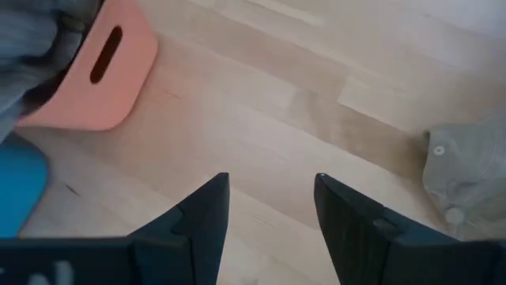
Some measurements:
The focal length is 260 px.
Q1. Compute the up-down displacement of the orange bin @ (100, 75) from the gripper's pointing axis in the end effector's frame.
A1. up by 0.028m

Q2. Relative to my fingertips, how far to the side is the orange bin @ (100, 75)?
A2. left by 0.160m

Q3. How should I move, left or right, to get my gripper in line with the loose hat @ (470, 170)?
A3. right

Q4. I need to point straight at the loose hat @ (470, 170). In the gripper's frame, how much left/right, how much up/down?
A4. right by 0.184m / down by 0.049m

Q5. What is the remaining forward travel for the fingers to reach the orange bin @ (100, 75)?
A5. around 0.162m

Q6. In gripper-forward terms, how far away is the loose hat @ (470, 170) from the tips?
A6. around 0.109m

